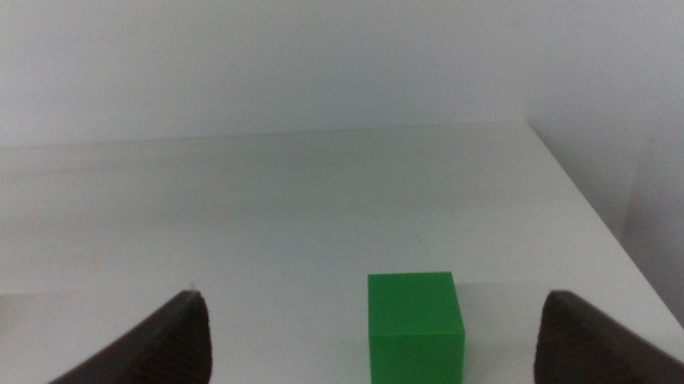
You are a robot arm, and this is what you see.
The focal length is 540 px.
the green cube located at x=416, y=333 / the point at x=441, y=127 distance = 40 cm
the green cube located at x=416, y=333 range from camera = 29 cm
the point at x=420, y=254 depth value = 44 cm
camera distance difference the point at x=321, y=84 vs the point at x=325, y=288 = 22 cm
